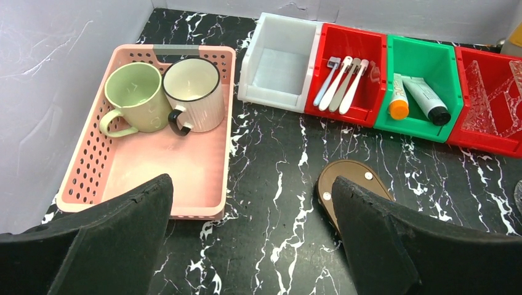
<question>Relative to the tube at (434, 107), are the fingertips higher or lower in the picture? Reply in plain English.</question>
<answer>In the picture, the fingertips appear lower than the tube at (434, 107).</answer>
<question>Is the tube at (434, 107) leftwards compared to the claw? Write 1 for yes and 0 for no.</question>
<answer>0</answer>
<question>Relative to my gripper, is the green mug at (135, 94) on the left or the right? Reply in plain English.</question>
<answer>My answer: left.</answer>
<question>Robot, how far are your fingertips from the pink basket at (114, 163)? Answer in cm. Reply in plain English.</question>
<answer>36.6 cm from the fingertips.</answer>
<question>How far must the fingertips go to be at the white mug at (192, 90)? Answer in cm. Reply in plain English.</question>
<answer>About 33.5 cm.</answer>
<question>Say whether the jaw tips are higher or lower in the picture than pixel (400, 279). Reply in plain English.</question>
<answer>The jaw tips are higher in the picture.</answer>
